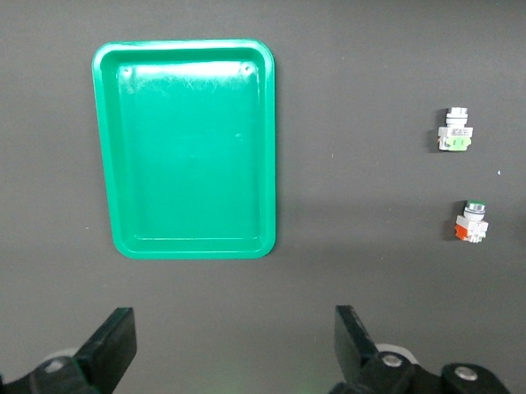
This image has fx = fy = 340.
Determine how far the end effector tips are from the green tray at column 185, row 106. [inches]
around 17.1 in

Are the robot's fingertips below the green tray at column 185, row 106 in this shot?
yes

